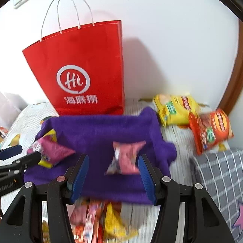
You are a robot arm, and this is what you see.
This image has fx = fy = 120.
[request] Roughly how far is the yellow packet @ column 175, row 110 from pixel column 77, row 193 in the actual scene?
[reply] 32.0 cm
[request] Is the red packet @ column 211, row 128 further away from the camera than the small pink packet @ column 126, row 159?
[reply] yep
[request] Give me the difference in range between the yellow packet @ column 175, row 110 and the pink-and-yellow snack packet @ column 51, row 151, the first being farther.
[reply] 8.5 cm
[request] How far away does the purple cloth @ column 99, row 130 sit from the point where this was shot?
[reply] 31.5 cm
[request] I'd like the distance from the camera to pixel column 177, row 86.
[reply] 37.6 cm
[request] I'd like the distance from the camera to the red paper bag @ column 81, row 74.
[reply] 22.6 cm
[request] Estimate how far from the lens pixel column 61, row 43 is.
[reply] 16.2 cm
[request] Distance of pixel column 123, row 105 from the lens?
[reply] 33.7 cm
